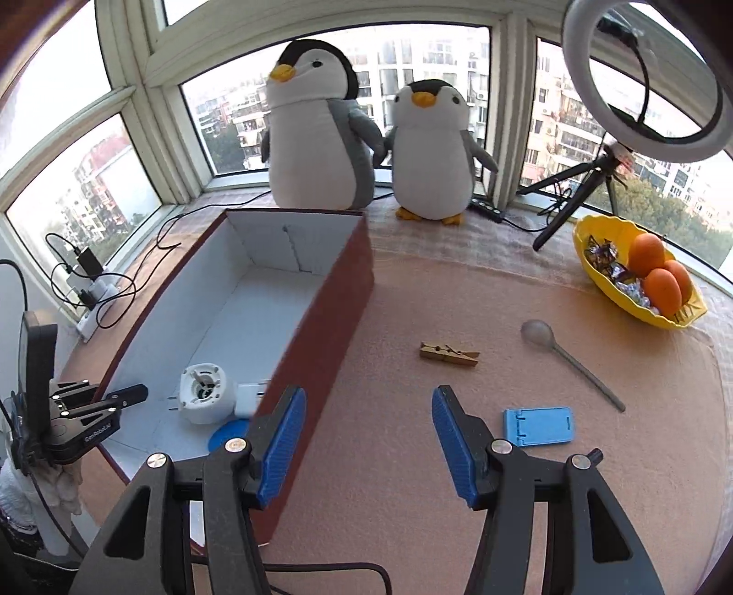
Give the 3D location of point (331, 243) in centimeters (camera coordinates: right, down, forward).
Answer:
(-4.0, -8.3, 30.5)

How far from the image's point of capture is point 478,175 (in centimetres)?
42.8

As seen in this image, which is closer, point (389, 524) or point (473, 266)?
point (389, 524)

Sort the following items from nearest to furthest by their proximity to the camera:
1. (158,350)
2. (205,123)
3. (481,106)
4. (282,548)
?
1. (282,548)
2. (158,350)
3. (481,106)
4. (205,123)

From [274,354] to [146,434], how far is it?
0.628 feet

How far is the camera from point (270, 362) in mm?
289

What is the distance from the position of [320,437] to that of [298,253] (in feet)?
0.711

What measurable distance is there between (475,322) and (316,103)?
1.143 ft

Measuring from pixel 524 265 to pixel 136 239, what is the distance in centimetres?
78.6

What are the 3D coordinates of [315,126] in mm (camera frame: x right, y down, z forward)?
(-71, -262, 318)

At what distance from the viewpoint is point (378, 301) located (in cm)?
32.3

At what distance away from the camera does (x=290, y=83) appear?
0.269m

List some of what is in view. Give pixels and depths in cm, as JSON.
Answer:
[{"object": "spoon", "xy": [568, 355], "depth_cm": 25.1}, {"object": "mat", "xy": [458, 321], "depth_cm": 29.7}, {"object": "blue stand", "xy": [538, 426], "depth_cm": 21.5}, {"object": "clothespin", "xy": [449, 354], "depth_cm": 26.3}]

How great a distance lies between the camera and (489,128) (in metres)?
0.340

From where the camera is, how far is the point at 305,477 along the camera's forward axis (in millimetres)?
218

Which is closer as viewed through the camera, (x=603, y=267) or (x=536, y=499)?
(x=536, y=499)

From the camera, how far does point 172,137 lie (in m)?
0.436

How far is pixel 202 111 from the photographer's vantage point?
43.7 centimetres
